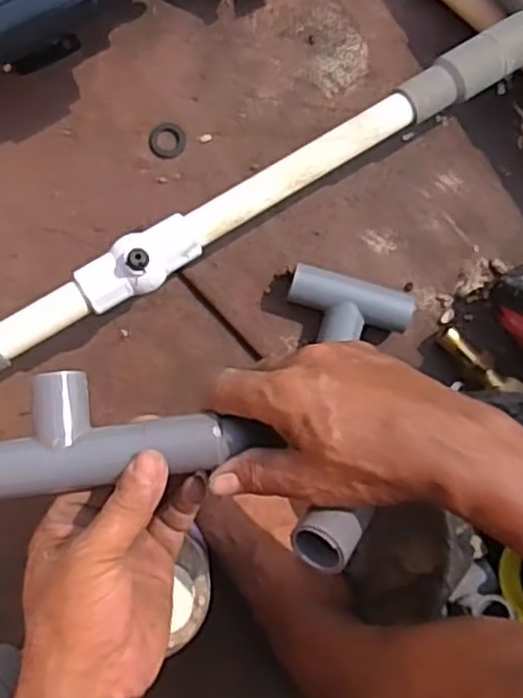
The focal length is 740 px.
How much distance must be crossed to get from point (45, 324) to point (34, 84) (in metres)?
0.237

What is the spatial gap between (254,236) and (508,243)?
0.223 meters

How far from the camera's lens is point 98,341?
62.0cm

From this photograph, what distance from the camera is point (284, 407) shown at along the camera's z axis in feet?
1.278

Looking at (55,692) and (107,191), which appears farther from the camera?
(107,191)

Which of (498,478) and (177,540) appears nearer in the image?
(498,478)

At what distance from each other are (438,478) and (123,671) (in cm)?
19.1

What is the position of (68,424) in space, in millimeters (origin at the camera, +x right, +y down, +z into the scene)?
(-113, 42, 432)

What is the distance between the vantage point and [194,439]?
42.6cm

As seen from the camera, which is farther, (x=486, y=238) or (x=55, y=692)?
(x=486, y=238)

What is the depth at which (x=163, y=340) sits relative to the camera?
0.626 metres

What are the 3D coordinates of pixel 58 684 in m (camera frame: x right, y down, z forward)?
(-0.101, 0.165, 0.380)

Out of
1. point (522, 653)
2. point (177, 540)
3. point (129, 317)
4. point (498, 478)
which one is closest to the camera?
point (522, 653)

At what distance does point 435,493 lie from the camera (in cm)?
37.6

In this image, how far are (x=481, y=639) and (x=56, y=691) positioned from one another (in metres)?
0.206

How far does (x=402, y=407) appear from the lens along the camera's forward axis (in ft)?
1.247

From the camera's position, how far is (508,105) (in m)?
0.651

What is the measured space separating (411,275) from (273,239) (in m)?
0.126

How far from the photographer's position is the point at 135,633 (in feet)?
1.351

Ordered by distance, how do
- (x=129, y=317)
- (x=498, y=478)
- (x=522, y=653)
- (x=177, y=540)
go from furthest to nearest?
(x=129, y=317) → (x=177, y=540) → (x=498, y=478) → (x=522, y=653)

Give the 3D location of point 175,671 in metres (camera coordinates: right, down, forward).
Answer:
(-0.069, 0.250, 0.604)

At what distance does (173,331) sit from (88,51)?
0.260 m

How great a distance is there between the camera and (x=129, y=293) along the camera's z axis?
1.708 ft
